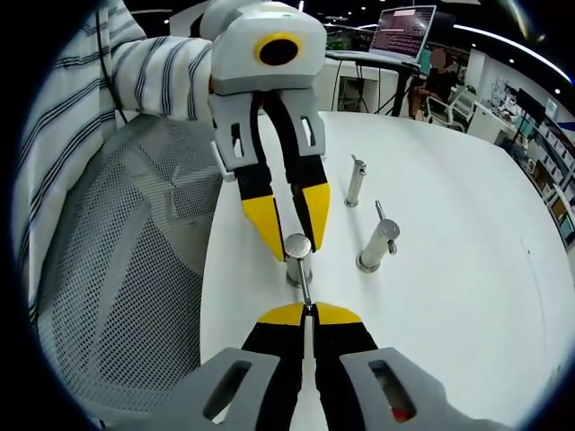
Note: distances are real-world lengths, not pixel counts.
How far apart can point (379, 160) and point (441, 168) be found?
0.491 ft

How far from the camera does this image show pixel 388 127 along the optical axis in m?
0.389

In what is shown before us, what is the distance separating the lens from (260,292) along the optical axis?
0.174 meters

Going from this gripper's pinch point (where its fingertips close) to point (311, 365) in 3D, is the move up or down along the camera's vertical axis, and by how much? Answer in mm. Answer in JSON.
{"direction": "down", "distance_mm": 65}

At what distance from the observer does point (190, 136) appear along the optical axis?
258mm

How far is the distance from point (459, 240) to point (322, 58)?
27.5cm

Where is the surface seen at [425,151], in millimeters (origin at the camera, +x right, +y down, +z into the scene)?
(277, -152, 336)

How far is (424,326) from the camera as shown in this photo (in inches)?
5.59

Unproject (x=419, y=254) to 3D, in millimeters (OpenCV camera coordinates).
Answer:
(142, 41, 193)

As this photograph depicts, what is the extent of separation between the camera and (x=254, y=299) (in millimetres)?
169

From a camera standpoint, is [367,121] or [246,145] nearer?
[246,145]

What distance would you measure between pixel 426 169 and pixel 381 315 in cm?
28.3

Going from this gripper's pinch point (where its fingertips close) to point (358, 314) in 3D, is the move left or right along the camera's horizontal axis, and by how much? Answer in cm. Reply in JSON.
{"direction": "right", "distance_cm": 5.1}

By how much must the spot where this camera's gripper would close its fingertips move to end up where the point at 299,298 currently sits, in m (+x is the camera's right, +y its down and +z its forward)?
(-0.004, 0.013, 0.045)

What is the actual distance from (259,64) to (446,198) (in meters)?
0.320

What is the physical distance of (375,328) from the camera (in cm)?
14.9

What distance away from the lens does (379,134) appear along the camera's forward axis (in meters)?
0.365

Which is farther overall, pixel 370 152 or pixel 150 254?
pixel 370 152

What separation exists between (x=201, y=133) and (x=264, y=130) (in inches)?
5.49

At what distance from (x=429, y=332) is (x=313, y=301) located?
132 mm

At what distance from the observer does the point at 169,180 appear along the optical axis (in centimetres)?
22.7

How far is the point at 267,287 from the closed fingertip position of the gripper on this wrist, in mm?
63

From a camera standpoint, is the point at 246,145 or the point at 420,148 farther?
the point at 420,148

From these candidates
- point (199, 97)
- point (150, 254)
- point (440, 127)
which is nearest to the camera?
point (199, 97)

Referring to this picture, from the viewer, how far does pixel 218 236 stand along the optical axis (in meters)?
0.213

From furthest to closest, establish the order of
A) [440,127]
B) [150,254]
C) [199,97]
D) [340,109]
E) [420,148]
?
[340,109], [440,127], [420,148], [150,254], [199,97]

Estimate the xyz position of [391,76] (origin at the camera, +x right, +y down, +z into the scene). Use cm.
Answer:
(85.0, -133.5, 125.1)
